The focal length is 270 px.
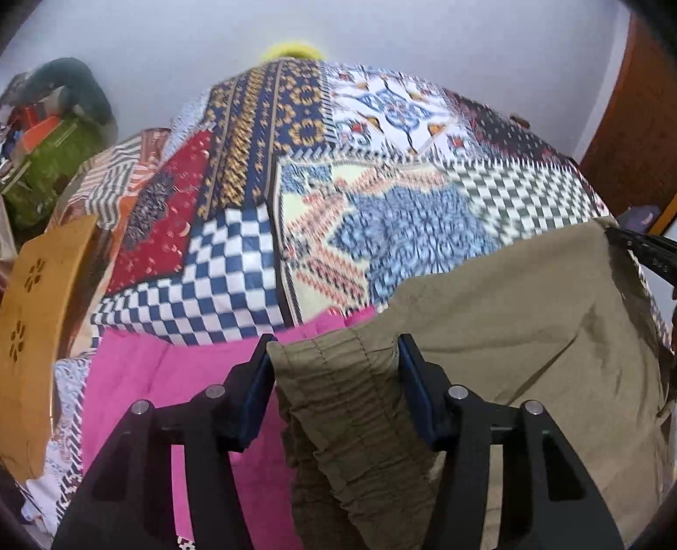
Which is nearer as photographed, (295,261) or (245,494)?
(245,494)

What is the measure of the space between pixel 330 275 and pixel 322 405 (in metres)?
0.110

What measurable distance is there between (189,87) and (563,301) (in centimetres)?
133.5

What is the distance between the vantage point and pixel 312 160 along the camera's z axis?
0.261 m

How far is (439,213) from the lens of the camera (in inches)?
7.82

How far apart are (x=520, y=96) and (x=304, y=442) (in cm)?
179.5

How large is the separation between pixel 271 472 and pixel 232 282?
0.464 ft

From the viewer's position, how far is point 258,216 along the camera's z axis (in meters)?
0.217

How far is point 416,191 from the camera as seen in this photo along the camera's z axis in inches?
9.21

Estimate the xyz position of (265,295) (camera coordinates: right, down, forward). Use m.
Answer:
(-0.056, 0.015, 0.199)

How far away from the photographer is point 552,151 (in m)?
0.299

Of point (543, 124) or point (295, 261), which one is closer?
point (295, 261)

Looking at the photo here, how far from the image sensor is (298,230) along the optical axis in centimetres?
20.4

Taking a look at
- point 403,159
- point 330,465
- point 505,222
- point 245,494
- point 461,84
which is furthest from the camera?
point 461,84

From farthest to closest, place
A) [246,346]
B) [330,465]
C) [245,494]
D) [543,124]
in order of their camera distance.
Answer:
[543,124] → [246,346] → [245,494] → [330,465]

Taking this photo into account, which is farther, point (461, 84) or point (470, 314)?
point (461, 84)

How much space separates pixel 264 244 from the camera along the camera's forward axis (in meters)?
0.208

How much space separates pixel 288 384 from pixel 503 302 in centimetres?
11.5

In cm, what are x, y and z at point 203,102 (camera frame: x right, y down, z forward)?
(-21.5, -27.6, 32.5)

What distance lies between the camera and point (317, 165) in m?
0.259

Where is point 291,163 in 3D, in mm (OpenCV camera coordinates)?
(-48, -113, 253)

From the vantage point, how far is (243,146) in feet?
0.829

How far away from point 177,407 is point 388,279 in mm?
153
